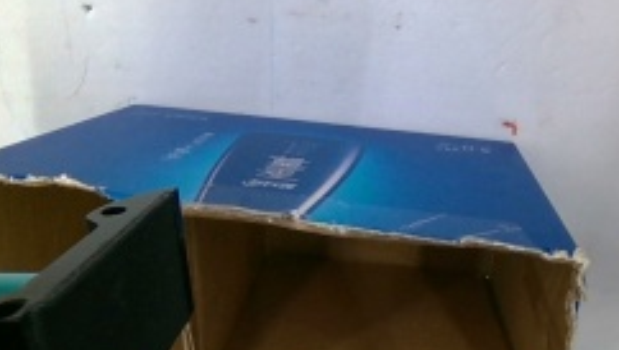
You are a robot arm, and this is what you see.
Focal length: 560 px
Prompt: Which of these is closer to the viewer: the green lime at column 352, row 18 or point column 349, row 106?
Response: Not in view

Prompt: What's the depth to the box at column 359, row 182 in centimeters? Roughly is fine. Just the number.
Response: 24

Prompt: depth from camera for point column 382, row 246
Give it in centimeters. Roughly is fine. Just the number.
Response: 37

